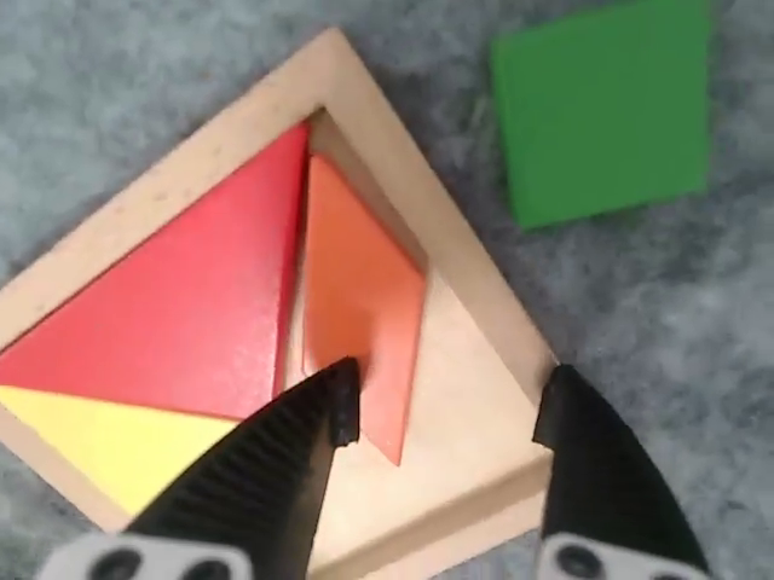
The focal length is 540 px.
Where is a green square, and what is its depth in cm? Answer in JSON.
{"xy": [600, 109], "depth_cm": 9.8}
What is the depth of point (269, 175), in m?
0.107
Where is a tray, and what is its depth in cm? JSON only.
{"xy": [410, 146], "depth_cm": 10.4}
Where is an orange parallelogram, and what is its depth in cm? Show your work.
Position in the image: (363, 291)
Edges: (305, 305), (422, 311)
Size in the image = sqrt((422 - 305)^2 + (311 - 305)^2) = 117 px
Actual size ≈ 2.6 cm
Depth = focal length * actual size / size in the image = 540 * 2.6 / 117 = 12.0 cm
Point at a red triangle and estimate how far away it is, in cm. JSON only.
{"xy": [183, 313], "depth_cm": 12.1}
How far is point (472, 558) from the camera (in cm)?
15.7
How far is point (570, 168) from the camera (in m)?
0.103
